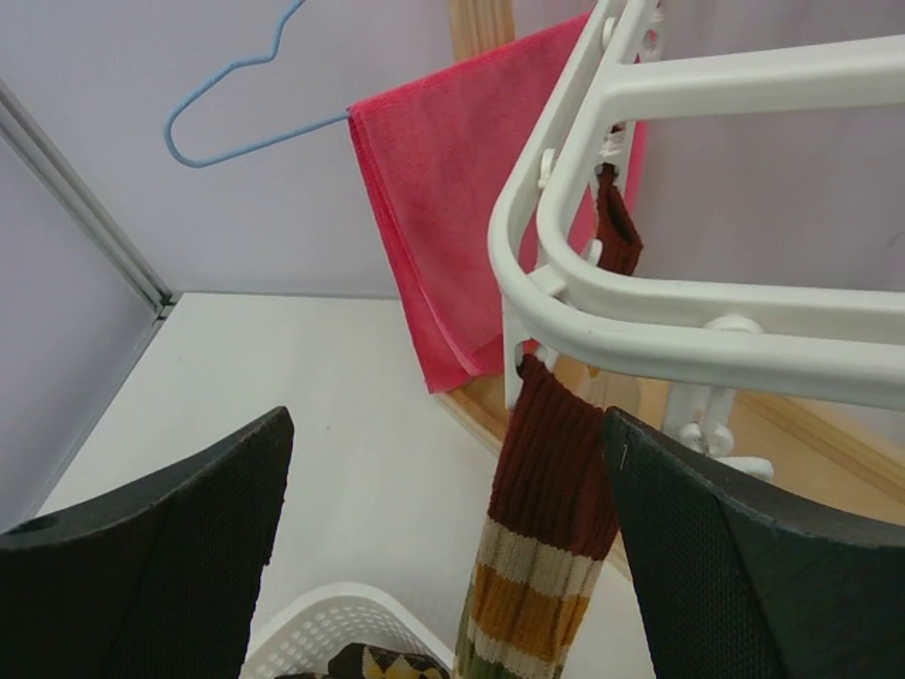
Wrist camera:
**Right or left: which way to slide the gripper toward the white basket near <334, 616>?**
left

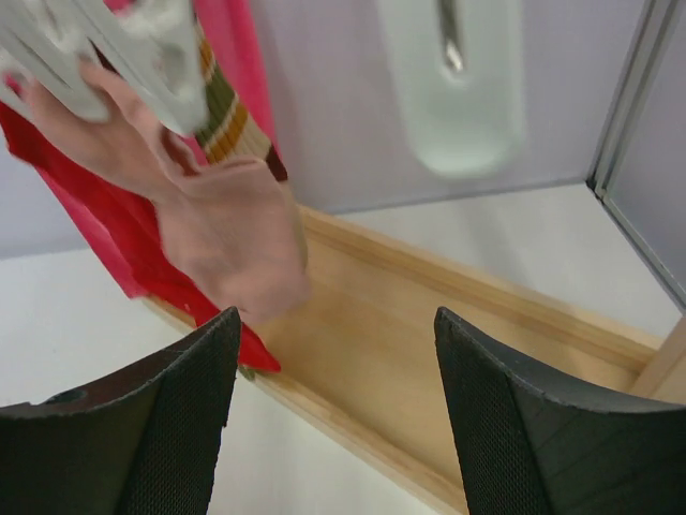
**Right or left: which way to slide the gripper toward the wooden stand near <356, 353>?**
right

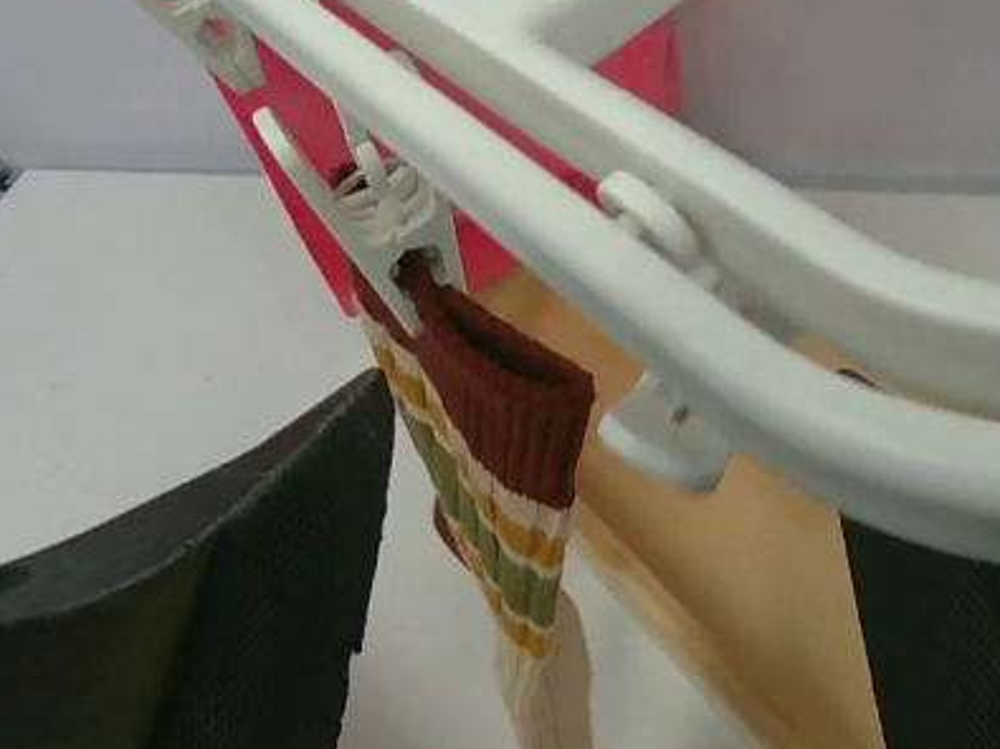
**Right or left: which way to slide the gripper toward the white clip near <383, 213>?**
left

